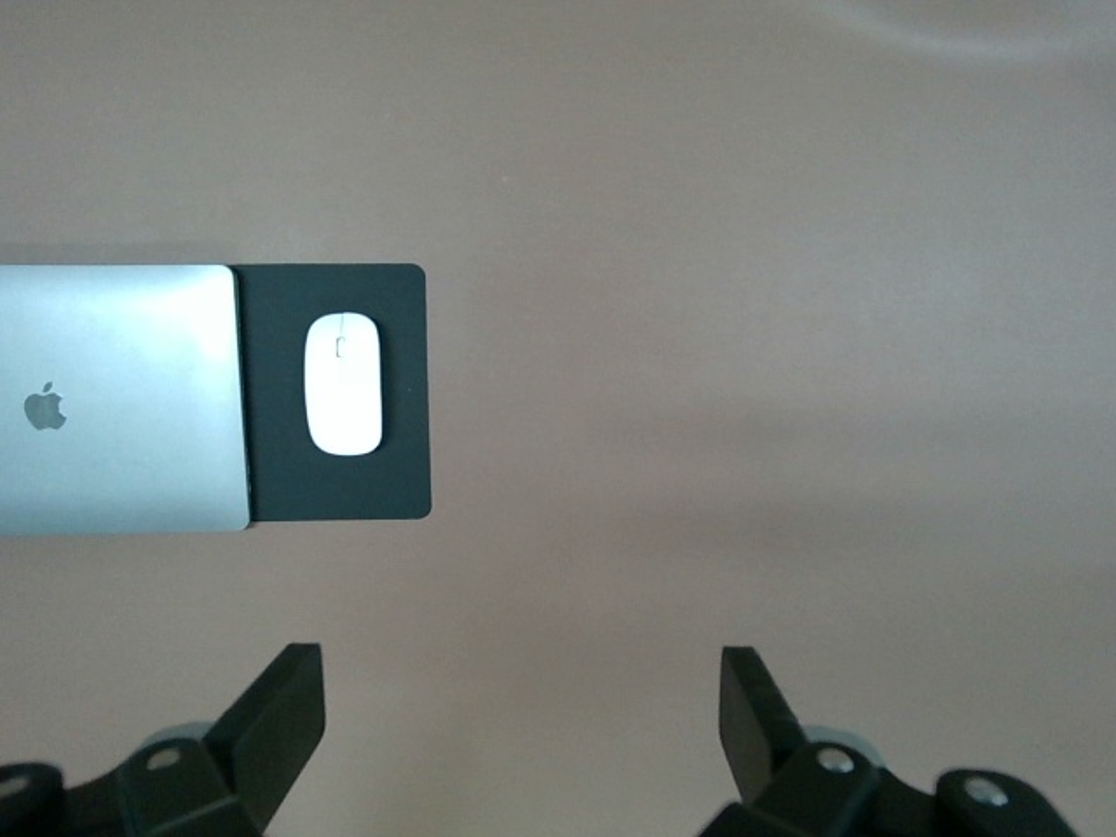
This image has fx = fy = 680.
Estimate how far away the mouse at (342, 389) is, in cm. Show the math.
Physical span ~ 11.4 cm
Opposite edges: (342, 313), (342, 455)
Span in pixels = 455 - 313 = 142 px
Distance from the camera = focal length * physical span / span in pixels = 680 * 11.4 / 142 = 54.6 cm
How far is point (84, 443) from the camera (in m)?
0.528
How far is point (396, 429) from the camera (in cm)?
55.3
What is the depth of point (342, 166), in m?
0.527
